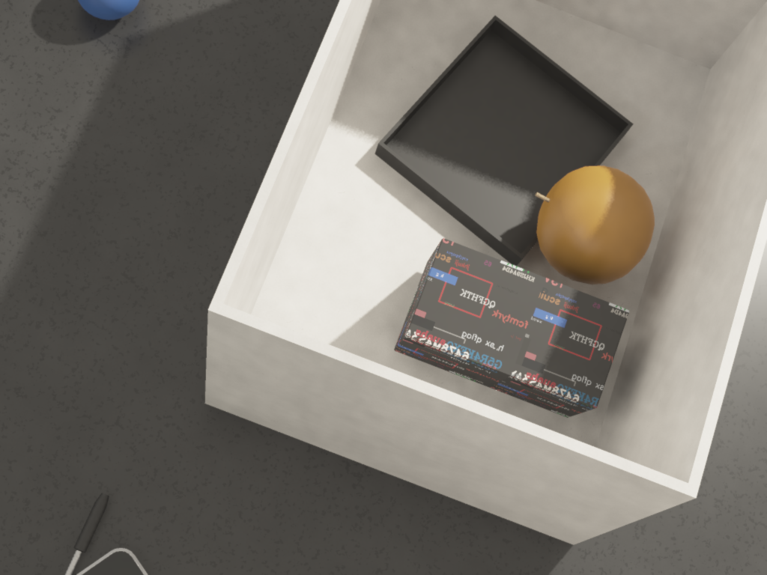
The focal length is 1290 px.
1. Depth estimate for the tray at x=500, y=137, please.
About 92.5 centimetres.
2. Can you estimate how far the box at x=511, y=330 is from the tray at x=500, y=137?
About 18.1 centimetres.
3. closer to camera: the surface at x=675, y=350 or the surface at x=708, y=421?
The surface at x=708, y=421.
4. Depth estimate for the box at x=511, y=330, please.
About 80.3 centimetres.
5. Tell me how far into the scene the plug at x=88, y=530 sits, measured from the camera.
About 80.3 centimetres.
